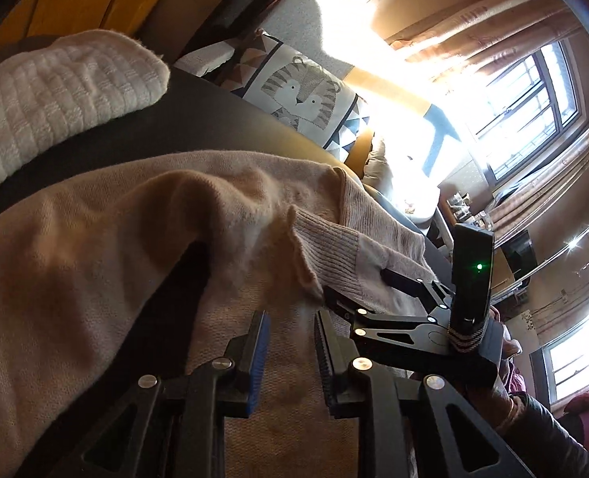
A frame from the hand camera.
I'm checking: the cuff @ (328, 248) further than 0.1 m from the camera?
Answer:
yes
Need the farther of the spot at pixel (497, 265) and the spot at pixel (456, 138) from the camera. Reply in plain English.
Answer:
The spot at pixel (497, 265), by depth.
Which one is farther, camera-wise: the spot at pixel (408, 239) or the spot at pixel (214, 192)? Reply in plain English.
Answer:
The spot at pixel (408, 239) sits farther back.
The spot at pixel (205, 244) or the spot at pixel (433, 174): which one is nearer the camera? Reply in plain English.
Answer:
The spot at pixel (205, 244) is closer to the camera.
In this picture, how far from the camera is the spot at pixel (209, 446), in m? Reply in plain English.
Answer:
Approximately 0.039 m.
